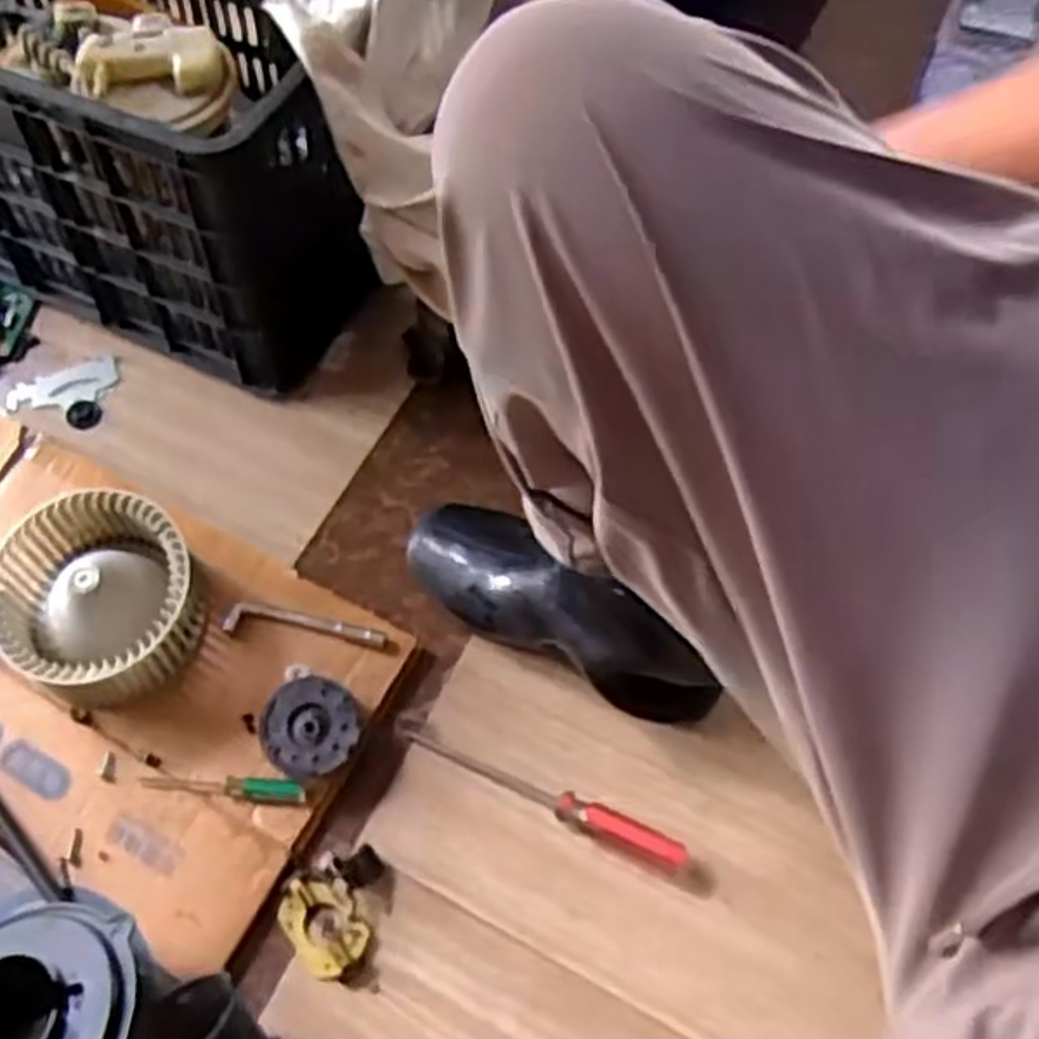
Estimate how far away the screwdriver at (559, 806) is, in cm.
72.5
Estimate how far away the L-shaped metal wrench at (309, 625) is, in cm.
80.0
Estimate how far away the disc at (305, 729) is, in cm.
75.5
